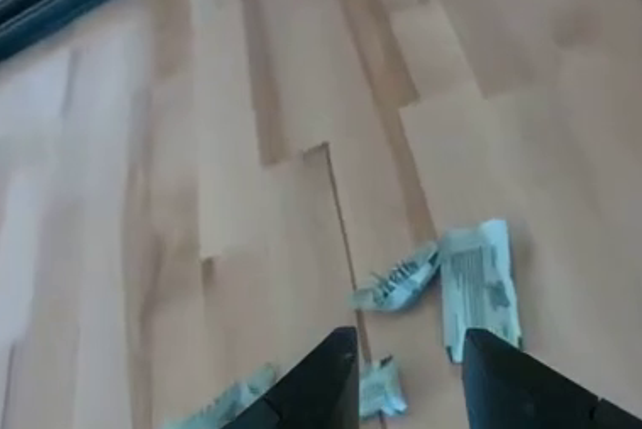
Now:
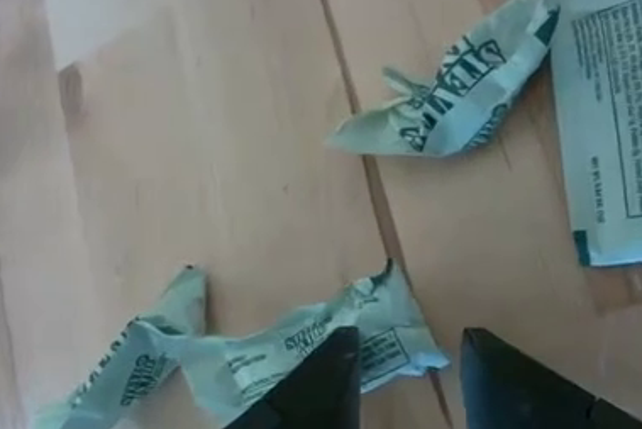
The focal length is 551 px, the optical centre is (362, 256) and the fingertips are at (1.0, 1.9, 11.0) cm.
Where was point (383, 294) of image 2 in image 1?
[385, 368]
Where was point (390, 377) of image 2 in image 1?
[376, 410]
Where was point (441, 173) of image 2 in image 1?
[389, 320]
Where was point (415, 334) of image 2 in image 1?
[392, 390]
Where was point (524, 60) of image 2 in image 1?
[425, 271]
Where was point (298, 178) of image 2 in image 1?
[325, 320]
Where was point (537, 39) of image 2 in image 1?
[429, 262]
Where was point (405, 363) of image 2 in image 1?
[385, 402]
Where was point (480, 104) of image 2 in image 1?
[407, 288]
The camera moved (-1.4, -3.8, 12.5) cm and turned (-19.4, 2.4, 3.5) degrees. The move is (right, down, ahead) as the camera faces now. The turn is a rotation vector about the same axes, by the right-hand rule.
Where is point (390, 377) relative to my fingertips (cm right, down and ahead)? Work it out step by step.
In image 1: (376, 410)
Lens distortion: small
Corrected for the turn = (376, 410) rotated by (19.4, -2.4, -3.5) degrees = (356, 219)
Parallax in y = 219 − 377 = -158 px
Pixels from centre = 219 − 256 = -37 px
Depth = (focal length × move down − pixels from centre × move ahead) / parallax = (551 × (-3.8) − (-37) × 12.5) / (-158) = (-2093.8 − (-462.5)) / (-158) = -1631.3 / (-158) = 10.3 cm
Right of the camera = (x − centre x) × depth / focal length = (390 − 362) × 10.3 / 551 = 0.5 cm
Down from the camera = (y − centre y) × depth / focal length = (377 − 256) × 10.3 / 551 = 2.3 cm
From the fingertips = (right, down, depth) − fingertips = (0.5, 2.3, 10.3) − (1.0, 1.9, 11.0) = (-0.5, 0.4, -0.7) cm
Would closing now pinch that exact spot? yes
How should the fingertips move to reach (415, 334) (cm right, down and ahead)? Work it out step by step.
In image 1: (392, 390)
Lens distortion: small
Corrected for the turn = (392, 390) rotated by (19.4, -2.4, -3.5) degrees = (371, 199)
Parallax in y = 199 − 334 = -135 px
Pixels from centre = 199 − 256 = -57 px
Depth = (focal length × move down − pixels from centre × move ahead) / parallax = (551 × (-3.8) − (-57) × 12.5) / (-135) = (-2093.8 − (-712.5)) / (-135) = -1381.3 / (-135) = 10.2 cm
Right of the camera = (x − centre x) × depth / focal length = (415 − 362) × 10.2 / 551 = 1.0 cm
Down from the camera = (y − centre y) × depth / focal length = (334 − 256) × 10.2 / 551 = 1.4 cm
From the fingertips = (right, down, depth) − fingertips = (1.0, 1.4, 10.2) − (1.0, 1.9, 11.0) = (0.0, -0.5, -0.8) cm
Would closing now pinch that exact spot? yes
